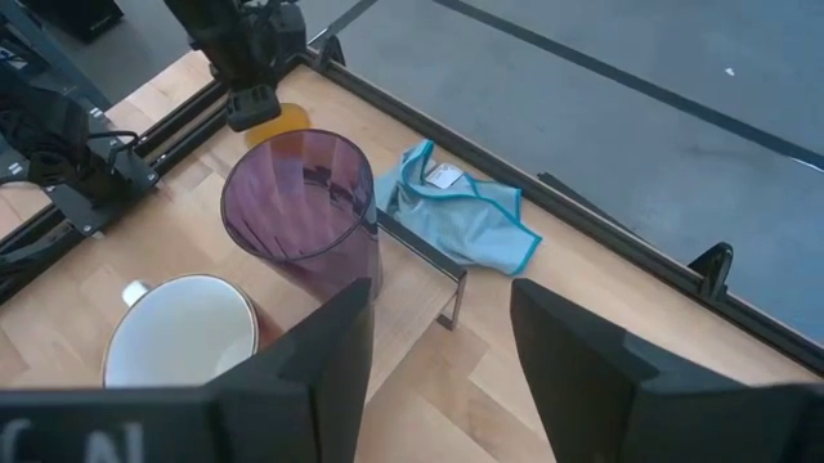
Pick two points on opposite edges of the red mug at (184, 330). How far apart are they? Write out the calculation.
Real size ≈ 9.0 cm
Edges: (114, 332), (258, 328)
Size in pixels = √((258 - 114)² + (332 - 328)²) = 144 px
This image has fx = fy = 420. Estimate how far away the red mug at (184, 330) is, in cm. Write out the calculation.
Depth = focal length · real size / size in pixels = 420 · 9.0 / 144 = 26.2 cm
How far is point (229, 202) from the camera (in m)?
0.251
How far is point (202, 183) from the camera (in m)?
0.625
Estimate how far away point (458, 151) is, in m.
0.616
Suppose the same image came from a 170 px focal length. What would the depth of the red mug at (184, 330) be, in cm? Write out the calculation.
Depth = focal length · real size / size in pixels = 170 · 9.0 / 144 = 10.6 cm
